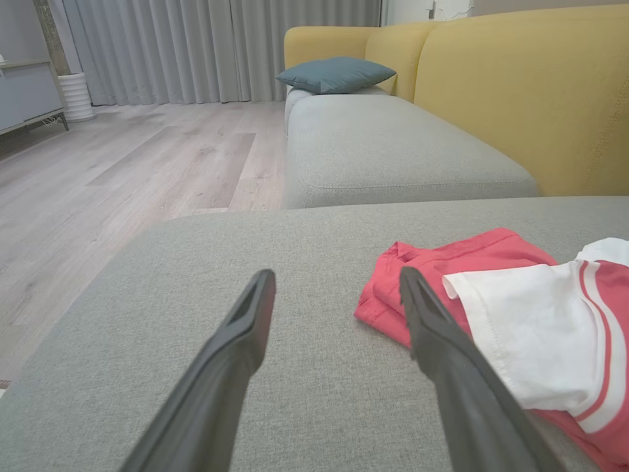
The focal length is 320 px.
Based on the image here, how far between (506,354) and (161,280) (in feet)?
1.09

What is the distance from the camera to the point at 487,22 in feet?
3.27

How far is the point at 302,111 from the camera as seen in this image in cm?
125.5

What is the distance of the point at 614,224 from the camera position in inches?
15.63

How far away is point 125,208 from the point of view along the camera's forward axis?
4.468 ft

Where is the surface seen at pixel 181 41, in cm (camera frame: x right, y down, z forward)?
(-130.7, -191.2, 325.5)

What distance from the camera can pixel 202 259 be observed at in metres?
0.38

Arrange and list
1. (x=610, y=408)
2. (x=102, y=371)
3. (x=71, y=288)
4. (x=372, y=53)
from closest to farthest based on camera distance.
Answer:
(x=610, y=408)
(x=102, y=371)
(x=71, y=288)
(x=372, y=53)

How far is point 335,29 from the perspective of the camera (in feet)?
8.50

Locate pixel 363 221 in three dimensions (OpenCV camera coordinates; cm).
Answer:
(6.7, -1.9, 43.6)

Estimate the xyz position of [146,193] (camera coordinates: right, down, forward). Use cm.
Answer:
(-74.6, -18.8, 147.4)

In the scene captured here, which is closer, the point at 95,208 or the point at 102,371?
the point at 102,371

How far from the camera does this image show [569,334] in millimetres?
205

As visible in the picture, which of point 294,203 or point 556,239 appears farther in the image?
point 294,203

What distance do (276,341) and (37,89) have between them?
9.617 ft

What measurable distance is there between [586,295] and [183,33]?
3.90 metres

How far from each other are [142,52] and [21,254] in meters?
3.00

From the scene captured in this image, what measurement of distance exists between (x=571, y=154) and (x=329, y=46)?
2379mm

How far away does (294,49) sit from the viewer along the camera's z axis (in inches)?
102.74

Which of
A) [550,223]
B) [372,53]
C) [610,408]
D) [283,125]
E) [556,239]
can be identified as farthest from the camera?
[283,125]

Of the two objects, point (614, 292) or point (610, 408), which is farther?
point (614, 292)

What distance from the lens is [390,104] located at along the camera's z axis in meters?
1.30

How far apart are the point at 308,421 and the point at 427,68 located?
60.83 inches
